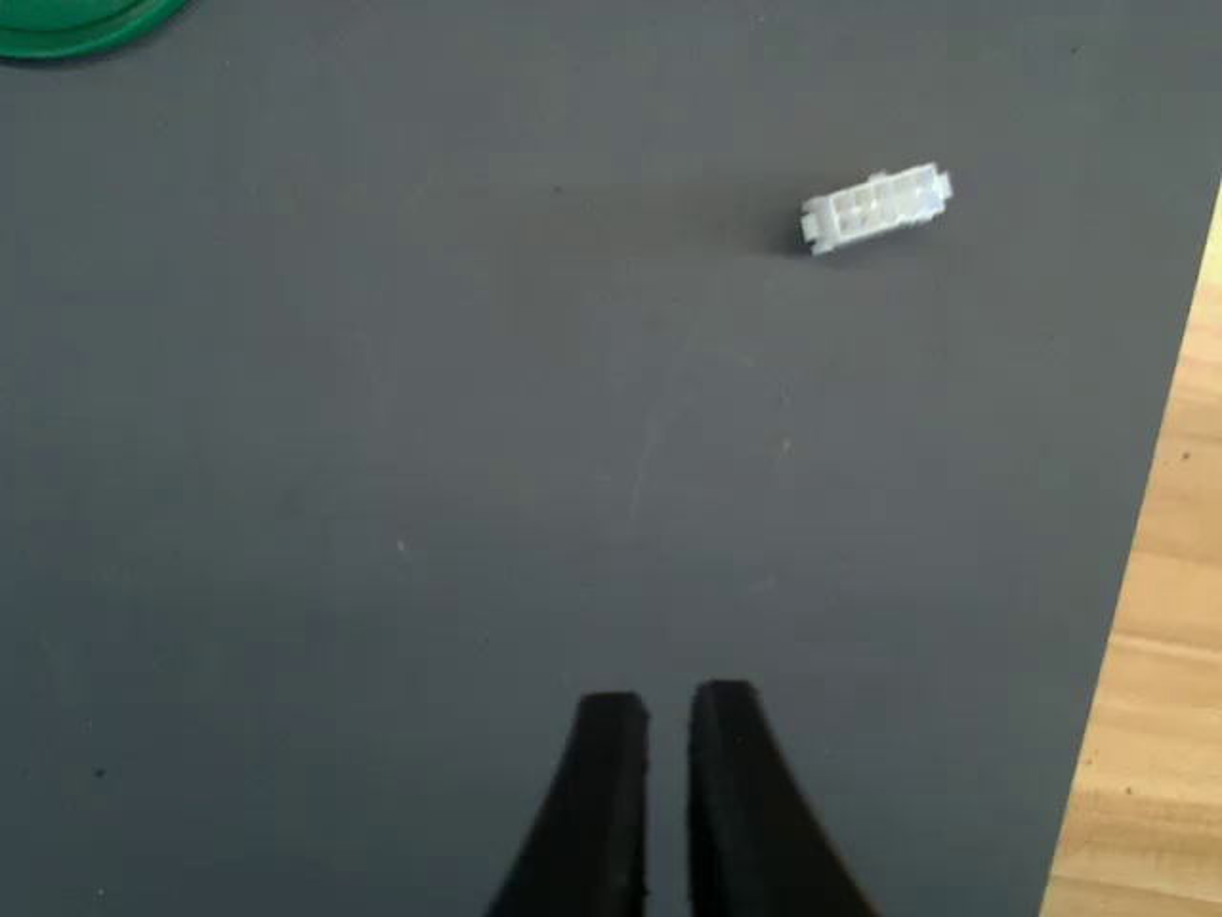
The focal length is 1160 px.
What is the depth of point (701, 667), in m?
0.273
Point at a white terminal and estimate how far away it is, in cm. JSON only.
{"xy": [873, 209], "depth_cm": 23.9}
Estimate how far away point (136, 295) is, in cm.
26.0
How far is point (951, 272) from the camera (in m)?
0.262
